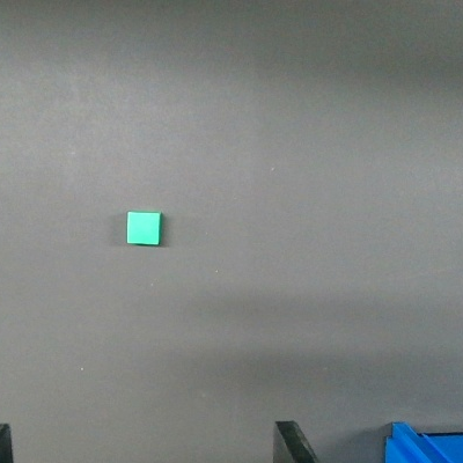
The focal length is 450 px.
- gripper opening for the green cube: 4 cm
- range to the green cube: 51 cm
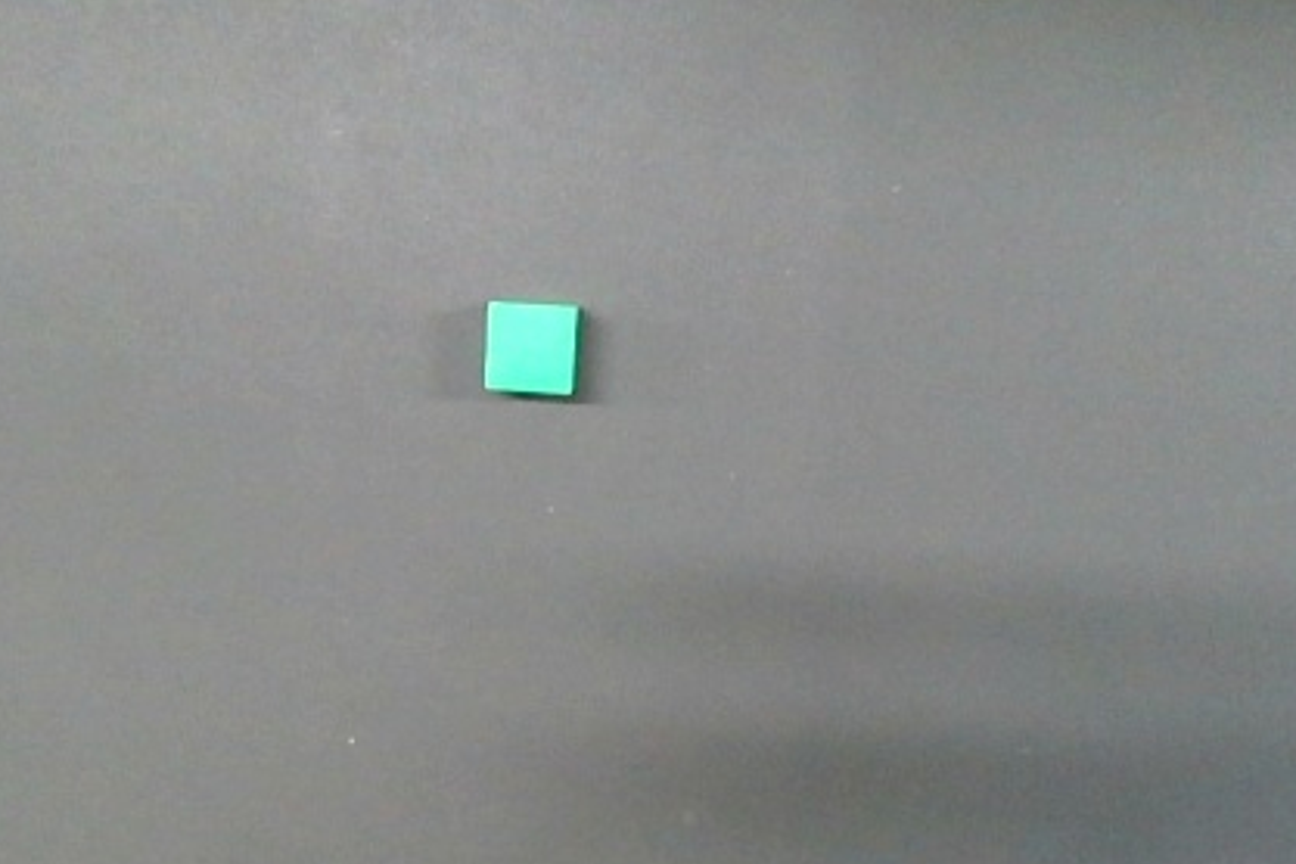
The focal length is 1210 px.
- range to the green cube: 48 cm
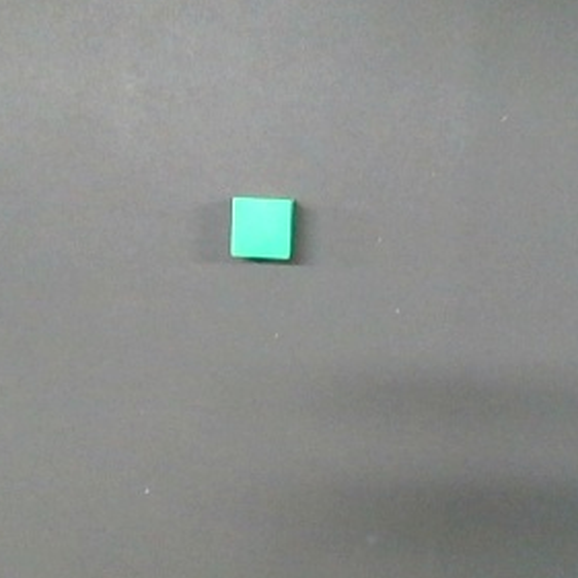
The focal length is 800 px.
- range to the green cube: 48 cm
